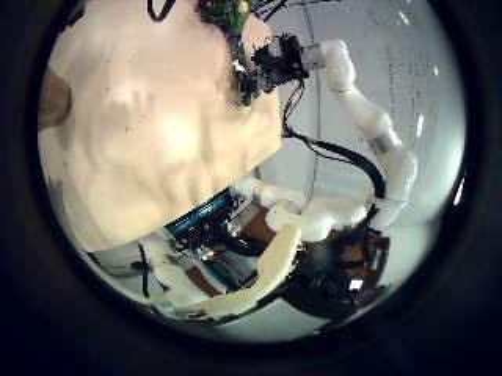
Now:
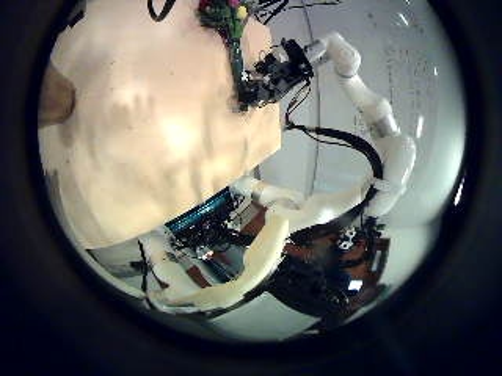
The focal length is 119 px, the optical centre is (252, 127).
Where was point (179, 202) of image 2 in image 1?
[179, 204]
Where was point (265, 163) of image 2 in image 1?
[265, 163]
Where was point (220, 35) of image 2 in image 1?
[221, 30]
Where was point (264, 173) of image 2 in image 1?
[264, 172]
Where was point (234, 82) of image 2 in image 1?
[235, 78]
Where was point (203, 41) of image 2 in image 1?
[203, 37]
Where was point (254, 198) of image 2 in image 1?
[255, 198]
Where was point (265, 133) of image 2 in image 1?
[266, 133]
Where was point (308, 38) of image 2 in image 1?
[307, 38]
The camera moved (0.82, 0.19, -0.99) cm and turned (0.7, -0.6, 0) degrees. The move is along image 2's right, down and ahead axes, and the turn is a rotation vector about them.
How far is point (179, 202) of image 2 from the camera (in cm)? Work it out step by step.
Match in image 1: (179, 204)
Lens distortion: too large to triangulate
Estimated depth ≈ 30.4 cm
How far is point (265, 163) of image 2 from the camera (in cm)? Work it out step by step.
Match in image 1: (265, 163)
Lens distortion: small
With the camera's turn undone = (265, 163) rotated by (-0.7, 0.6, 0) degrees = (266, 165)
Shift in y = 165 − 163 = 2 px, too small to triangulate
Estimated depth ≈ 155.7 cm
